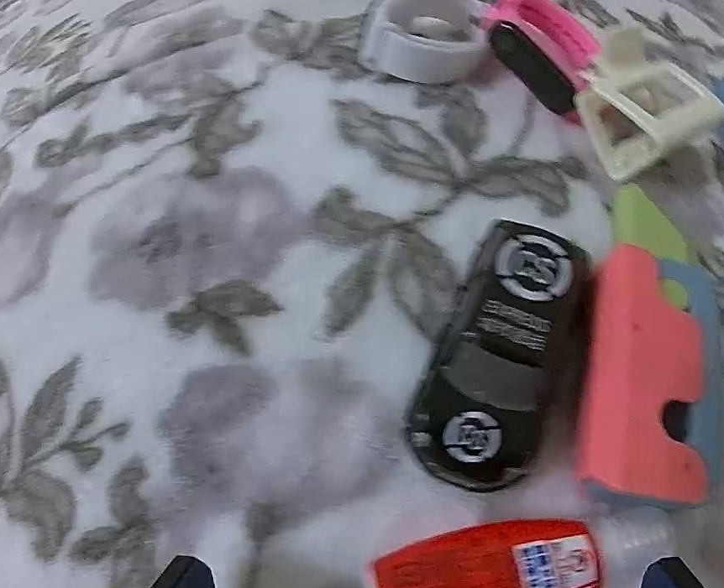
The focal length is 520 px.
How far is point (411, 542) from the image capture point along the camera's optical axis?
11.5 centimetres

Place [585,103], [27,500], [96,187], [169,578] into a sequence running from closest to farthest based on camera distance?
[169,578]
[27,500]
[585,103]
[96,187]

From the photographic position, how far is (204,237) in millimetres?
164

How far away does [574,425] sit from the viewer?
12.6cm

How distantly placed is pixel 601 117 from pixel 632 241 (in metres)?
0.059

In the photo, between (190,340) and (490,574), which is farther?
(190,340)

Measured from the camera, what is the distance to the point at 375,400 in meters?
0.133

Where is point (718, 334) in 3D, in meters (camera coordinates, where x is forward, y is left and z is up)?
(0.119, -0.098, -0.006)

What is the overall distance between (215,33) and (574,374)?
0.734 ft

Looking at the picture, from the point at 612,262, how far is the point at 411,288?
0.189ft

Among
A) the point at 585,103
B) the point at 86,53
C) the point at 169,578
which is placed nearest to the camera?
the point at 169,578

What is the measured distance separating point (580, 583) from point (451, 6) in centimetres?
22.6

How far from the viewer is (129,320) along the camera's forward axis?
15.2cm

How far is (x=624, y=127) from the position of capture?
18.0cm

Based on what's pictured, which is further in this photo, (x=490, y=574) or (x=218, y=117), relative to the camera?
(x=218, y=117)

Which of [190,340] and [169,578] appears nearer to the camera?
[169,578]

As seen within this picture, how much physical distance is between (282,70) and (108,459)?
0.533ft

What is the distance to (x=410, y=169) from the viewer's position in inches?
6.74

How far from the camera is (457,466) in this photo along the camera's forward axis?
0.367 ft

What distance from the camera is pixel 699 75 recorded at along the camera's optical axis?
202 millimetres

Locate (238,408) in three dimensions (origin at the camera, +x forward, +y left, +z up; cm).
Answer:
(13.5, 3.4, -3.0)

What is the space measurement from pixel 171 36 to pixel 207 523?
23.3 cm

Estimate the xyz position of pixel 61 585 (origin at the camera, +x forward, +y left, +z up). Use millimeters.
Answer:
(115, 92, -77)
